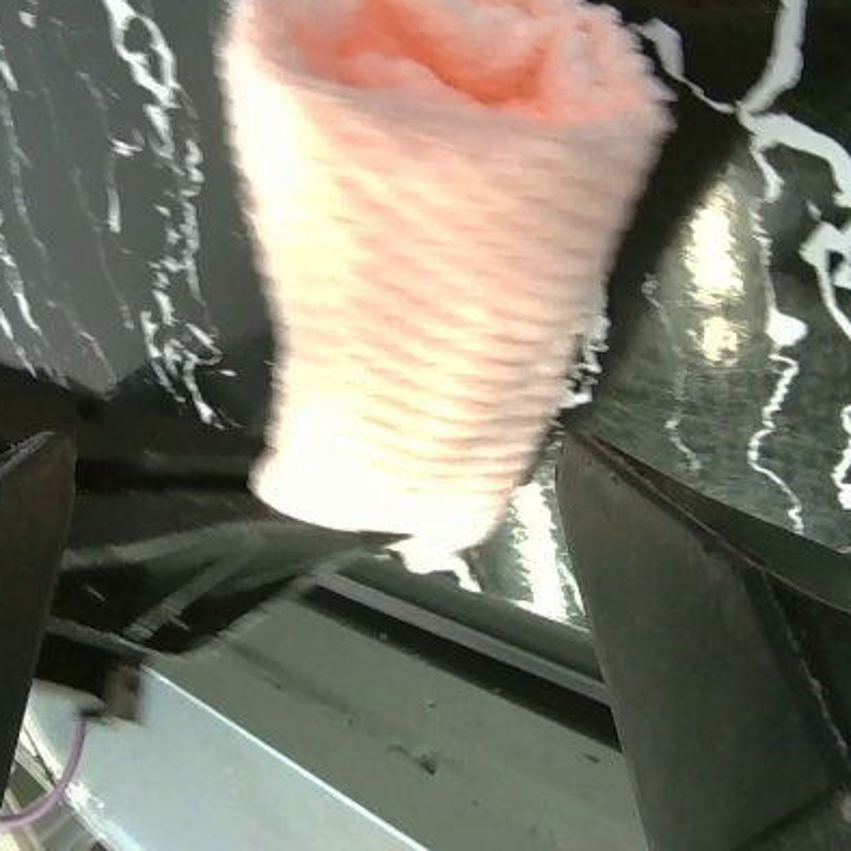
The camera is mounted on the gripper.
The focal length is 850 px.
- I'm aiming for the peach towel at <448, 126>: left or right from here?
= right
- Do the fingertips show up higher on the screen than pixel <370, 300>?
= no
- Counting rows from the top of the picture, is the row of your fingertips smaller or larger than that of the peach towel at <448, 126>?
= larger
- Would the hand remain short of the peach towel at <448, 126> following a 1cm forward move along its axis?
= yes
